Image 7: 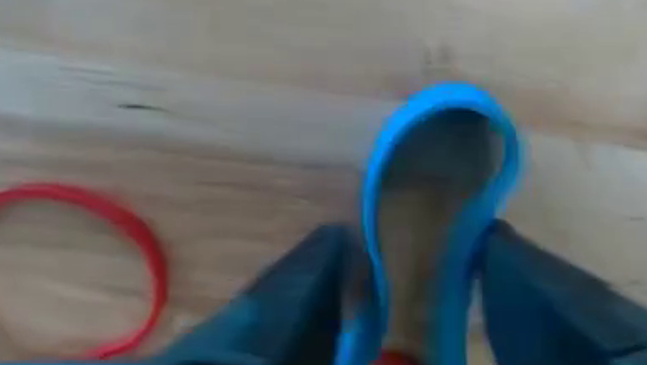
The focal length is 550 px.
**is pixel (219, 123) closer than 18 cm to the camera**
yes

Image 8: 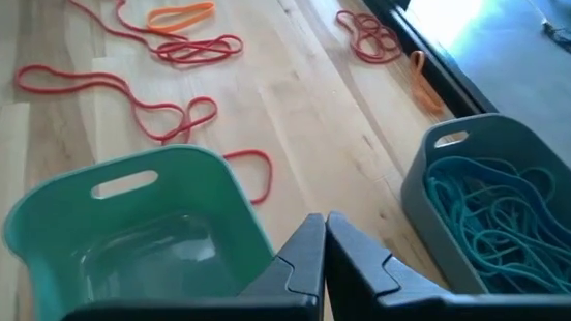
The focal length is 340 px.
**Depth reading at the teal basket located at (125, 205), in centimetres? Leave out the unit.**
19.5

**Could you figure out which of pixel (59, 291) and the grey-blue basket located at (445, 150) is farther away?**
grey-blue basket located at (445, 150)

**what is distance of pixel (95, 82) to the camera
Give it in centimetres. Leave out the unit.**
28.2

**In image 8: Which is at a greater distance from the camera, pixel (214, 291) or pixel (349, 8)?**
pixel (349, 8)

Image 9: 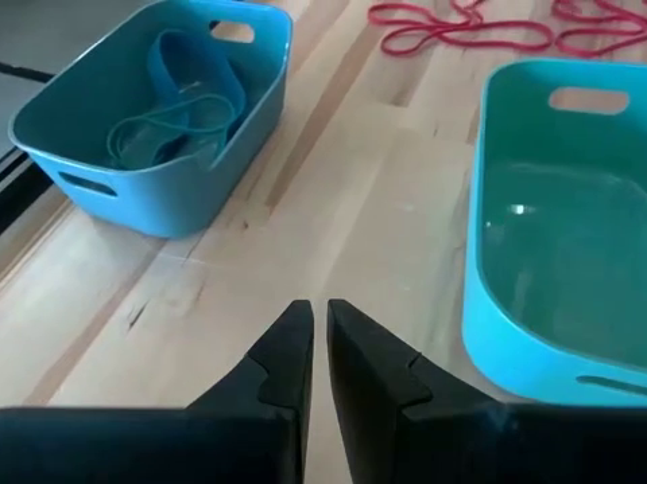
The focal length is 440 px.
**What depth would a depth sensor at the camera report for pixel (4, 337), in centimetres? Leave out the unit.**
19.3

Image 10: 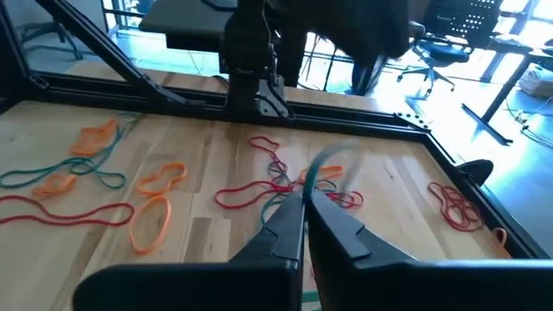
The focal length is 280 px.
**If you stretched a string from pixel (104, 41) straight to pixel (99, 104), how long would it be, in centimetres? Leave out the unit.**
10.7

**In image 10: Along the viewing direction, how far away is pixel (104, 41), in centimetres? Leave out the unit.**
42.0

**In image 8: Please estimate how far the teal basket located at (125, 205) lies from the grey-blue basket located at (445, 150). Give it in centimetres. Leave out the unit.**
22.1

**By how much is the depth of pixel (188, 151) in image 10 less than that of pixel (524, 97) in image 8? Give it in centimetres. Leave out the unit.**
144.8

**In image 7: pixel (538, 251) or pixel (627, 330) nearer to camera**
pixel (627, 330)

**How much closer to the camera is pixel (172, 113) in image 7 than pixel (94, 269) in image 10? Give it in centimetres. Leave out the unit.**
16.6

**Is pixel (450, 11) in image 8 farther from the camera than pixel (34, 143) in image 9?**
yes

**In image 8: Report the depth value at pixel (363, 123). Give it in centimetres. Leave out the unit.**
30.3

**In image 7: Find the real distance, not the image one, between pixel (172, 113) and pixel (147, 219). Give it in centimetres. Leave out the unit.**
2.1

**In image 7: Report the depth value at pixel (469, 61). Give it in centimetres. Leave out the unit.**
9.6

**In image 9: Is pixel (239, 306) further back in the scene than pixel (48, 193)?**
no

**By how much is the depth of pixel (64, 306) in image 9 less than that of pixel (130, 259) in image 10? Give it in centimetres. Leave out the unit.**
7.3

